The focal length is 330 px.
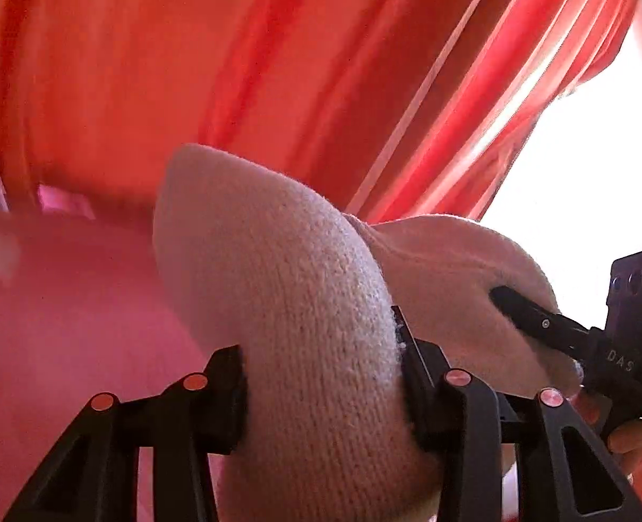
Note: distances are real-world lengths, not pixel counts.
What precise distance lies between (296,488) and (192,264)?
0.281 feet

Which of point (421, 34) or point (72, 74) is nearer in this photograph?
point (72, 74)

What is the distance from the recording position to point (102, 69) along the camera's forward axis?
0.821 feet

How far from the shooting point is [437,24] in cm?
34.2

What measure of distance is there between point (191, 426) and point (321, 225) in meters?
0.073

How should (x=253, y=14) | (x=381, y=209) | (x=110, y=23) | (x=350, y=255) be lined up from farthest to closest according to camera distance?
(x=381, y=209) > (x=253, y=14) > (x=110, y=23) > (x=350, y=255)

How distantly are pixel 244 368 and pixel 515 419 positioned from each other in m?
0.077

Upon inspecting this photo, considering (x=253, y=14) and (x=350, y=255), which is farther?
(x=253, y=14)

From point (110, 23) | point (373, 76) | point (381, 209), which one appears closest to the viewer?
point (110, 23)

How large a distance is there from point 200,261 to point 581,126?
1026mm

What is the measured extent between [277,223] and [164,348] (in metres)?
0.344

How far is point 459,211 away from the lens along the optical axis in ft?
3.102

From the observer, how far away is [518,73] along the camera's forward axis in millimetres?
508

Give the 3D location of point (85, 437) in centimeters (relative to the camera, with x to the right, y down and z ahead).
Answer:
(-5.8, 4.5, 5.6)

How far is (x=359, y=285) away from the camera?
99 millimetres

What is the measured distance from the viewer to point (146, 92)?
0.299 meters

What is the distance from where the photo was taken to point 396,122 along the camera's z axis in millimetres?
423

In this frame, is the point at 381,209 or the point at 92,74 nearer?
the point at 92,74

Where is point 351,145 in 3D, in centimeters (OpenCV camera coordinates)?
(4.5, -17.1, 46.4)

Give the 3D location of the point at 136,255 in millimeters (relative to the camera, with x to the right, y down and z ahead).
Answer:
(-279, -5, 440)

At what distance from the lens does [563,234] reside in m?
0.818

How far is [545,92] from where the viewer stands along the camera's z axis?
60.7 centimetres

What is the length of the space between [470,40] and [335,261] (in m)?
0.462
